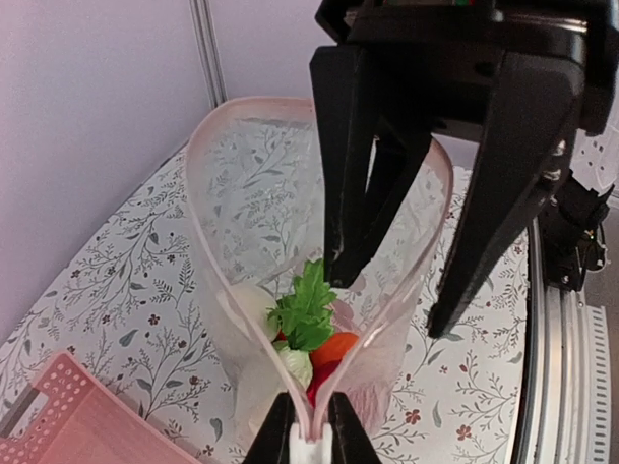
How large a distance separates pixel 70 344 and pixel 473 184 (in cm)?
53.2

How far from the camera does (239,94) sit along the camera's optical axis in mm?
785

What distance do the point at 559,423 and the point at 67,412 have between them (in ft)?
1.981

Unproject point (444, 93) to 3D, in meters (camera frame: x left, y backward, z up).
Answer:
(-0.047, -0.107, 0.048)

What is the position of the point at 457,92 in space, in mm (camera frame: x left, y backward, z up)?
(-50, -102, 47)

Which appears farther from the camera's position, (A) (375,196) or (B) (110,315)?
(B) (110,315)

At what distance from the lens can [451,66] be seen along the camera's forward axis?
0.289 feet

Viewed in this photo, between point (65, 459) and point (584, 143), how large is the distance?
765 mm

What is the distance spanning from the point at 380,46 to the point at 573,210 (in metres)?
0.471

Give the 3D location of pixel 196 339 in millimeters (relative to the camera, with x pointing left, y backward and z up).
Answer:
(144, -412, -137)

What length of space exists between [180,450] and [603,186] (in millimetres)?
564

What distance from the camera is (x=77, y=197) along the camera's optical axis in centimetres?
51.7

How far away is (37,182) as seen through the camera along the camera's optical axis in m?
0.429

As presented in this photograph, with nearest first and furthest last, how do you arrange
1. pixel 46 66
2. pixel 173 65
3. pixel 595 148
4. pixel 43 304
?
pixel 595 148 → pixel 46 66 → pixel 43 304 → pixel 173 65

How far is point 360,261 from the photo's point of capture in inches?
4.61

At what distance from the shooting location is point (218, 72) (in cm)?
75.4

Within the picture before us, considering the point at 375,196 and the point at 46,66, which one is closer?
the point at 375,196

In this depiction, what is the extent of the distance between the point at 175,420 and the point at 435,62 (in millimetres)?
413

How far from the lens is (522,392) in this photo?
1.111 ft

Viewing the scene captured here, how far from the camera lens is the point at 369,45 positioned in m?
0.094

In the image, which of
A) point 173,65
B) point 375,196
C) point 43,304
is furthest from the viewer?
point 173,65

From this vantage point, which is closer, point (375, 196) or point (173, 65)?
point (375, 196)

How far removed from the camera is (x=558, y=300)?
0.410 m
